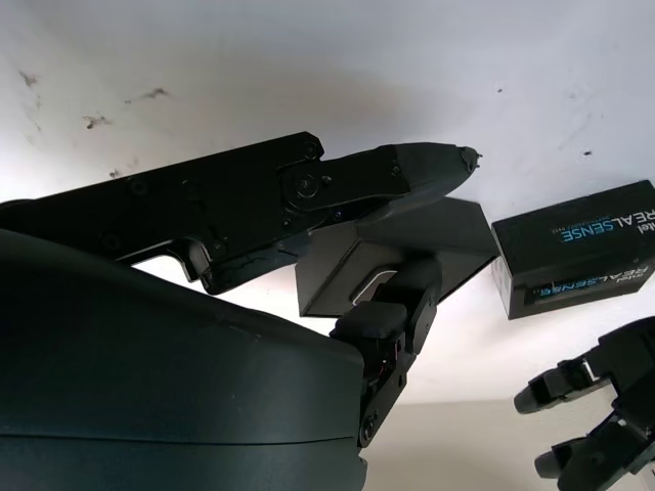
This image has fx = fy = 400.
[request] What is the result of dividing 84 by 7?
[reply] Dividing 84 by 7 gives 12.
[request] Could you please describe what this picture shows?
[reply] The picture shows black robotic gripper fingers around a dark box on a pale surface, with a black Intel RealSense box beside it and another black mechanical gripper at the lower right.
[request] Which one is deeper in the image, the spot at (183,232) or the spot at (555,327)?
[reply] The spot at (555,327).
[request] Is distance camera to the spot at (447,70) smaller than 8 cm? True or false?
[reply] False.
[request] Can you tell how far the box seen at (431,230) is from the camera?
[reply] 20.7 cm.
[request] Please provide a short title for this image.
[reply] Robot Gripper and RealSense Box
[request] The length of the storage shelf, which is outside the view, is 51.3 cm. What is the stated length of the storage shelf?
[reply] 51.3 cm
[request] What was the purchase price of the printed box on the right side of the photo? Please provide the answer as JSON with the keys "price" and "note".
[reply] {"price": null, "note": "The purchase price cannot be determined from the photo."}
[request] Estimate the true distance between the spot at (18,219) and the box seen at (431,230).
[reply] 17.4 cm.
